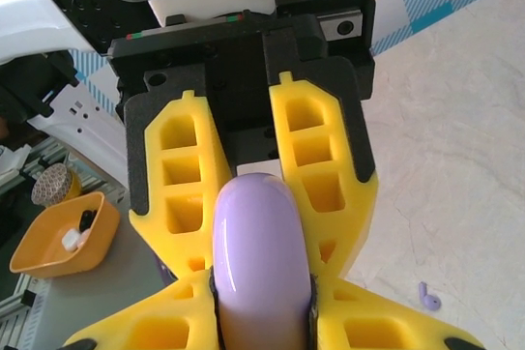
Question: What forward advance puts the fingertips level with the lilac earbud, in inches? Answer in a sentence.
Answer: Only counting the approach direction, the lilac earbud is forward of the fingertip plane by 9.1 in.

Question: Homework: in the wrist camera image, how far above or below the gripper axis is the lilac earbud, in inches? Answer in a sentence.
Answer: According to the wrist camera, the lilac earbud sits relative to the claw's center line at 10.0 in down.

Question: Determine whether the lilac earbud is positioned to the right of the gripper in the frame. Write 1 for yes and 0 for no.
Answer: 1

